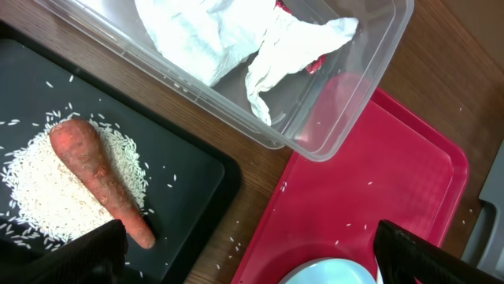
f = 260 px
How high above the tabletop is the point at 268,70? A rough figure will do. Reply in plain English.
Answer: It's 1 inch up.
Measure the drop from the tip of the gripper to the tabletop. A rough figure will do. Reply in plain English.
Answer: The drop is 8 inches.
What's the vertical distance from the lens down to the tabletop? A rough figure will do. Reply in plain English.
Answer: It's 11 inches up.
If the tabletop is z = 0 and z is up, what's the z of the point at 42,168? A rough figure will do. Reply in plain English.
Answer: It's 0 inches up.
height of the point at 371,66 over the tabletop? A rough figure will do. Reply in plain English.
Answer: Its height is 4 inches.
